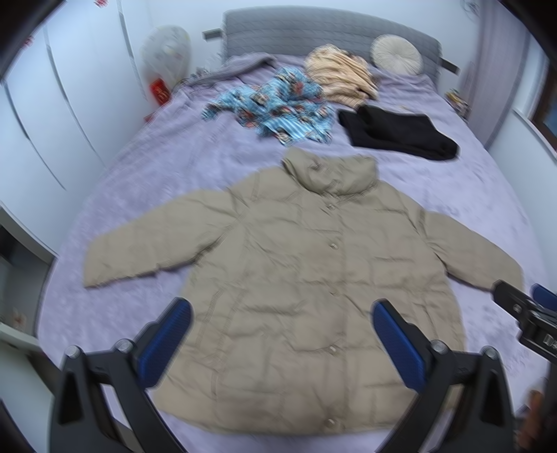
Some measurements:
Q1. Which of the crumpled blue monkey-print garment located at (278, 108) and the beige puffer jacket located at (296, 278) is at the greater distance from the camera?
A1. The crumpled blue monkey-print garment

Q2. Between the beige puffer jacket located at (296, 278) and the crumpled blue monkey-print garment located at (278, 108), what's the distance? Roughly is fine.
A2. ~595 millimeters

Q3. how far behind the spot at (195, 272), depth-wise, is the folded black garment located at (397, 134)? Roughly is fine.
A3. ~219 millimeters

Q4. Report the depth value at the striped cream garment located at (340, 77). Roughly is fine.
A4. ~756 millimeters

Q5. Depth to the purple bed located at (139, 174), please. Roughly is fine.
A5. ~561 millimeters

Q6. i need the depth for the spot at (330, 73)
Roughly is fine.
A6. ~777 millimeters

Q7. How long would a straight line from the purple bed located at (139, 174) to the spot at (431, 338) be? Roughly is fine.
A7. ~872 millimeters

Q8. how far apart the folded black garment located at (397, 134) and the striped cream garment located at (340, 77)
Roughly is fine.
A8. ~424 millimeters

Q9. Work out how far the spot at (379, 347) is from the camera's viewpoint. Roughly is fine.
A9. ~298 millimeters

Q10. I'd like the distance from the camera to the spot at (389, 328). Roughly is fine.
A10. ~88 millimeters

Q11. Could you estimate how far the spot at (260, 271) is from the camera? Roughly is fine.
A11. ~380 millimeters

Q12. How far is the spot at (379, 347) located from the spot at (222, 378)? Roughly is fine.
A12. ~255 millimeters

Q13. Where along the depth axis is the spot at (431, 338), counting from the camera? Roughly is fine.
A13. ~296 millimeters

